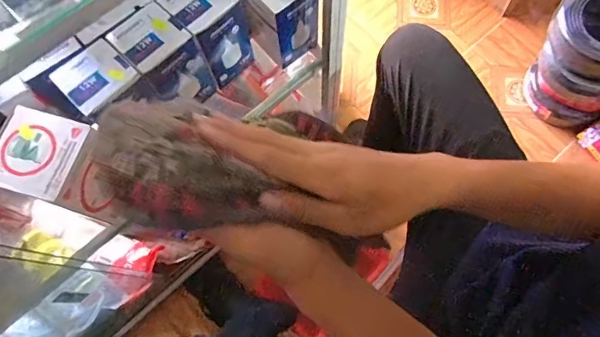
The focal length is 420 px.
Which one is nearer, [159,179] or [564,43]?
[159,179]

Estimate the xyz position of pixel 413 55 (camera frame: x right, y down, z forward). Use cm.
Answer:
(17.7, -17.6, 64.6)

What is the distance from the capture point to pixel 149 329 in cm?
98.2

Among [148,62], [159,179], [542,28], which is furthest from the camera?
[542,28]

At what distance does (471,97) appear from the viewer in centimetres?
62.1

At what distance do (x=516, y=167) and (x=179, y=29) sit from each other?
0.461 meters

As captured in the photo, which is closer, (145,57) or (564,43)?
(145,57)

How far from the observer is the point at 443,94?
0.619 meters

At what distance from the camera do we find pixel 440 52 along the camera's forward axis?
2.167 ft

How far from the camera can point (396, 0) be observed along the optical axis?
1.314 metres

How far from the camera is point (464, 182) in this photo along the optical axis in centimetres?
34.2

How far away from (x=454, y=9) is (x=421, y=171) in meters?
1.163

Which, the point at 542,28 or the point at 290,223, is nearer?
the point at 290,223

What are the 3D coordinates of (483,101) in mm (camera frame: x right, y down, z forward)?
(276, -102, 619)

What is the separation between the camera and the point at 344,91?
3.959 feet

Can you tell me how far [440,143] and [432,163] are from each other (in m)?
0.293

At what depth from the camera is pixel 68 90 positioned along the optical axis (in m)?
0.563

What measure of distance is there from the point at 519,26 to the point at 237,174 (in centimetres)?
130.1

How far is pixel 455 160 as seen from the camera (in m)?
0.351

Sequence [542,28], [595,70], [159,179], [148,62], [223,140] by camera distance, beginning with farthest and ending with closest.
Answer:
1. [542,28]
2. [595,70]
3. [148,62]
4. [223,140]
5. [159,179]

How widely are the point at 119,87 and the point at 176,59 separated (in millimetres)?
83

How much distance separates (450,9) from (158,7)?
39.63 inches

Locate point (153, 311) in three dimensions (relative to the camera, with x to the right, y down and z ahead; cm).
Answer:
(-33.4, 32.9, 100.2)
